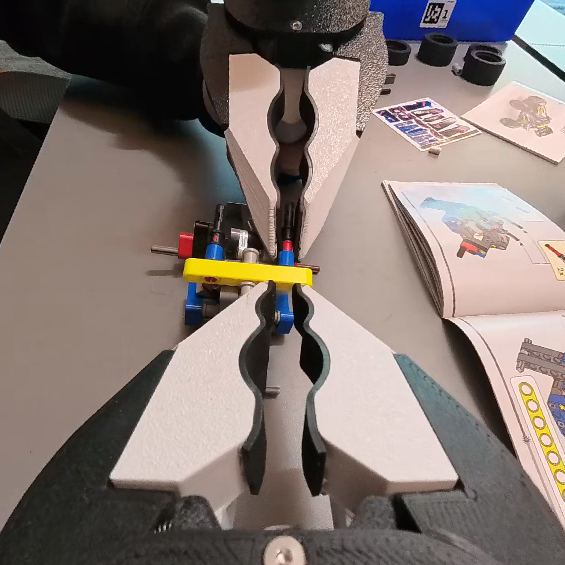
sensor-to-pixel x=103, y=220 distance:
24.6 centimeters
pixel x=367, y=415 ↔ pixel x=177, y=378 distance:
4.5 centimeters
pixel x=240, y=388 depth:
8.0 centimeters
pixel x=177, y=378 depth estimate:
8.3 centimeters
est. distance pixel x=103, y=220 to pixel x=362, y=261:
17.9 centimeters
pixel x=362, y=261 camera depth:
24.3 centimeters
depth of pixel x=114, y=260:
22.5 centimeters
